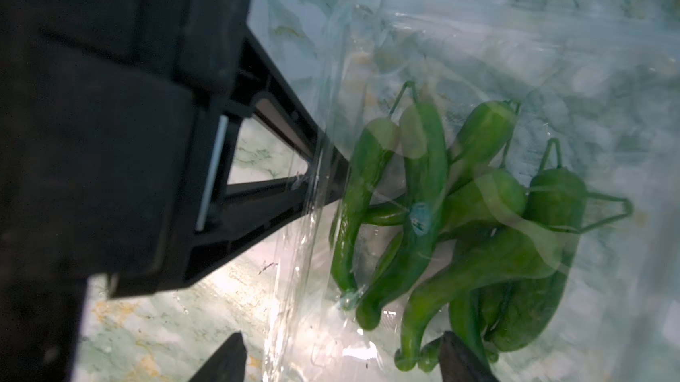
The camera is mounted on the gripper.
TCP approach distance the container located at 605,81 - 10.9 centimeters
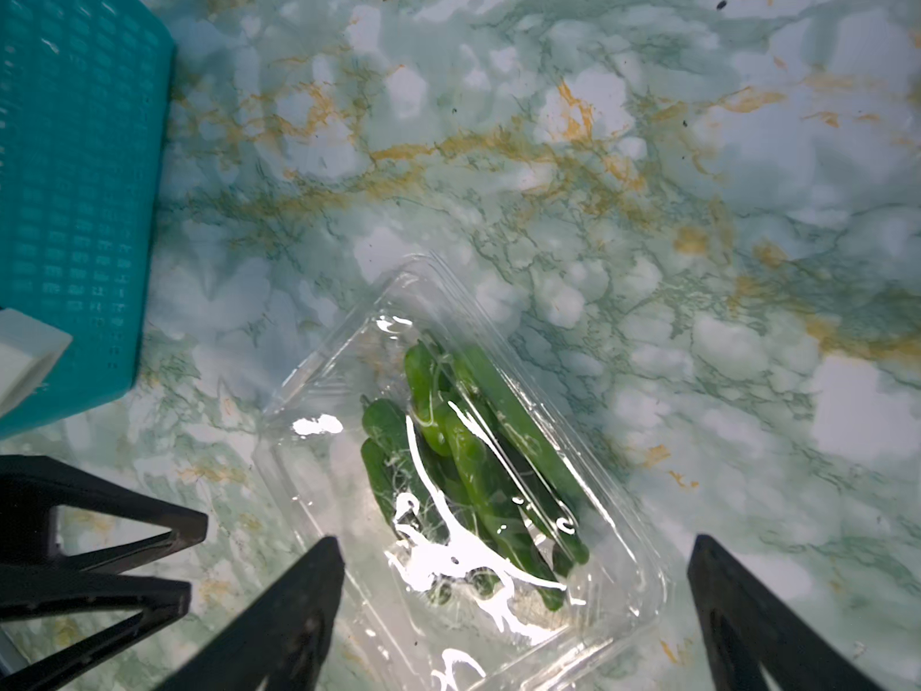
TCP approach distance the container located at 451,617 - 7.0 centimeters
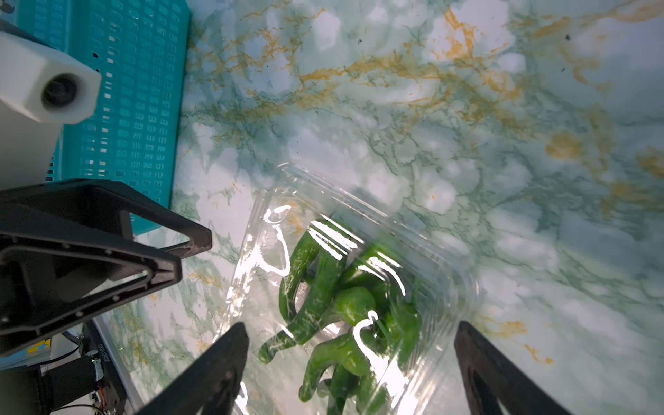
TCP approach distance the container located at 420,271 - 6.3 centimeters
